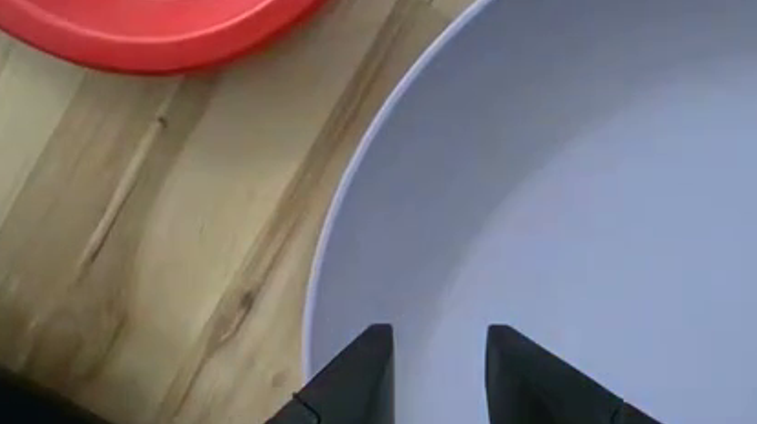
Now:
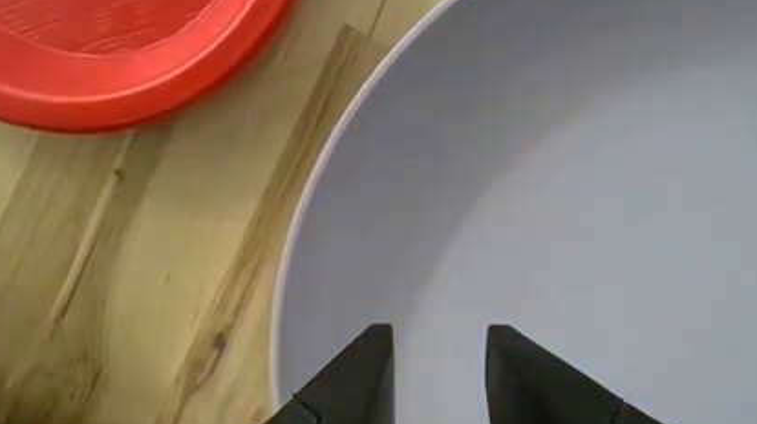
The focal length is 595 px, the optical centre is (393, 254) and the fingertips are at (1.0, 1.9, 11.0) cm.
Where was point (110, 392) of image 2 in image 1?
[132, 343]
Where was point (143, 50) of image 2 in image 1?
out of view
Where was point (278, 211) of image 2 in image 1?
[320, 174]
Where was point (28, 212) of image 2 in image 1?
[67, 152]
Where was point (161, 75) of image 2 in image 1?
[216, 24]
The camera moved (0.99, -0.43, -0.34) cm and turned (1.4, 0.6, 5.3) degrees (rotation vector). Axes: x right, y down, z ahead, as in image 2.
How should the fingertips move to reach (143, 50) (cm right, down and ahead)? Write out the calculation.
Same point in image 1: out of view, so can't triangulate
Depth: about 17.1 cm
Right of the camera = (x - centre x) * depth / focal length = (143 - 393) * 17.1 / 595 = -7.2 cm
Down from the camera = (y - centre y) * depth / focal length = (50 - 254) * 17.1 / 595 = -5.9 cm
From the fingertips = (right, down, depth) - fingertips = (-7.2, -5.9, 17.1) - (1.0, 1.9, 11.0) = (-8.2, -7.8, 6.1) cm
If I closed now, would that point be between the fingertips? no
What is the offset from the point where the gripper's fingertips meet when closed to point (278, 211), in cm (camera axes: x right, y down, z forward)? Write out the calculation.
Same point in image 1: (320, 174)
Lens distortion: small
Corrected for the turn = (320, 174) rotated by (-1.4, -0.6, -5.3) degrees = (307, 196)
Parallax in x = 307 - 278 = 29 px
Pixels from centre = 307 - 393 = -86 px
Depth = (focal length * move right - pixels from centre * move ahead) / parallax = (595 * 0.99 - (-86) * (-0.34)) / 29 = (589.05 - 29.24) / 29 = 559.81 / 29 = 19.3 cm
Right of the camera = (x - centre x) * depth / focal length = (278 - 393) * 19.3 / 595 = -3.7 cm
Down from the camera = (y - centre y) * depth / focal length = (211 - 254) * 19.3 / 595 = -1.4 cm
From the fingertips = (right, down, depth) - fingertips = (-3.7, -1.4, 19.3) - (1.0, 1.9, 11.0) = (-4.7, -3.3, 8.3) cm
If I closed now, would that point be between the fingertips? no
